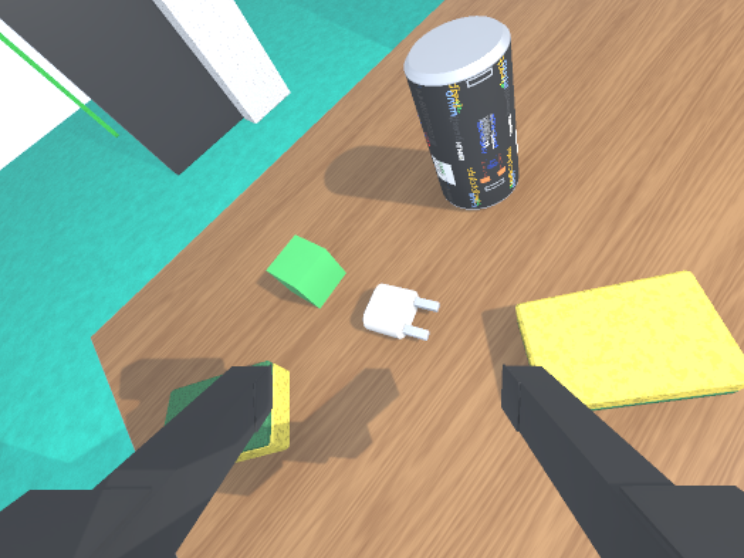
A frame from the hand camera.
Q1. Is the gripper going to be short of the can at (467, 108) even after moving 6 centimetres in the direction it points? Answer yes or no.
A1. yes

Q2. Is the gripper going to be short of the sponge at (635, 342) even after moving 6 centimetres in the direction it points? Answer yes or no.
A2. no

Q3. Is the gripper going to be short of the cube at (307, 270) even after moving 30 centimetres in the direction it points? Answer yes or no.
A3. no

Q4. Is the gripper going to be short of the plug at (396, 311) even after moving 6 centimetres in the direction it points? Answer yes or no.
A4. yes

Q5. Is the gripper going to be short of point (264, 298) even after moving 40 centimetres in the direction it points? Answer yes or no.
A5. no

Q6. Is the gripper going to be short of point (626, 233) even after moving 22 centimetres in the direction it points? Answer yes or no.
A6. no

